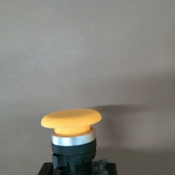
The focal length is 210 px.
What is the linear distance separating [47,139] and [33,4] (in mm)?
126

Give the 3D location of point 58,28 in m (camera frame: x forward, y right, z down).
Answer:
(0.194, -0.026, -0.053)

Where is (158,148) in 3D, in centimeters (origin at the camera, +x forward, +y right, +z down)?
(18.2, 6.2, 5.4)

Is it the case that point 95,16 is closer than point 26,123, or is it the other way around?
point 95,16

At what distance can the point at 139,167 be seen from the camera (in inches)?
7.37

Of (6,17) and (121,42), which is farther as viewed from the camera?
(6,17)

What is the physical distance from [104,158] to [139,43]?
0.353 feet

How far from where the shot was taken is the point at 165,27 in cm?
17.2

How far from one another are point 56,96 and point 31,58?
4.2cm

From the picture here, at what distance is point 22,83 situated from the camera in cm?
20.6

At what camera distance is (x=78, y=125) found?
0.13 meters

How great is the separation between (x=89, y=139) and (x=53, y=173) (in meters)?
0.03

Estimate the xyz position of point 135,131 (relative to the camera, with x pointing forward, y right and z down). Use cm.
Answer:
(18.6, 4.2, 3.9)

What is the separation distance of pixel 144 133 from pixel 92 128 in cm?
6.4

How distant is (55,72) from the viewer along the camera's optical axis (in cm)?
19.8

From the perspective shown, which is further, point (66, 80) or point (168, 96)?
point (66, 80)

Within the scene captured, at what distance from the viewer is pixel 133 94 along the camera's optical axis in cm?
18.4

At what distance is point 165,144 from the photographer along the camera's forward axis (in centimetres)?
18.0

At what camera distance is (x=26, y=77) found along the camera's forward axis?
20.5cm

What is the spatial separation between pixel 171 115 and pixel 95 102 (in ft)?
0.22

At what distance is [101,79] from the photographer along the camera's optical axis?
0.19m
